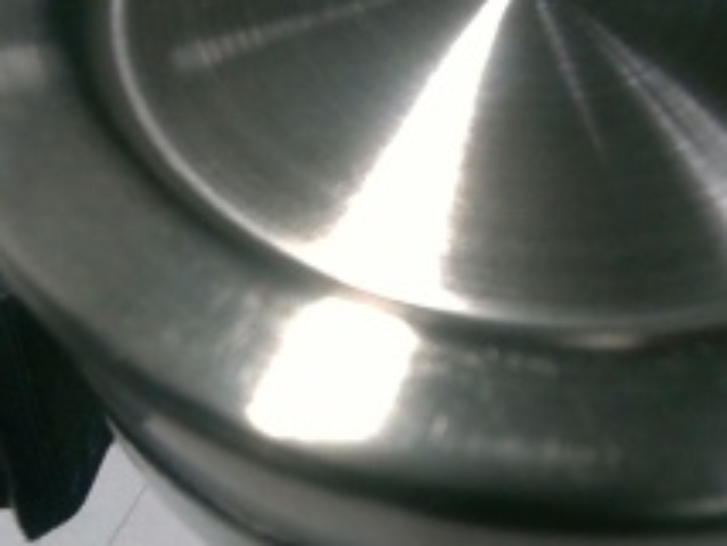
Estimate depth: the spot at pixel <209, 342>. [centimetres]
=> I'd say 5.8 cm.
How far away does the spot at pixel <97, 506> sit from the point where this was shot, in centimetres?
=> The depth is 18.9 cm.
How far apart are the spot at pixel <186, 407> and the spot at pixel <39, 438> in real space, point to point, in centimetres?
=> About 3.8 cm apart.
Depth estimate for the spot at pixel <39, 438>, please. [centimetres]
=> I'd estimate 8.5 cm.
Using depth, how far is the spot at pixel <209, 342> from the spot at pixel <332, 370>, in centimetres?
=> Somewhere around 1.0 cm.
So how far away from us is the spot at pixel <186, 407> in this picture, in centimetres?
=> It's about 5.6 cm away.
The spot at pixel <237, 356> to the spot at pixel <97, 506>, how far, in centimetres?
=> About 15.3 cm.
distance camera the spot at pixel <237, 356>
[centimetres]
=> It's 5.7 cm away.
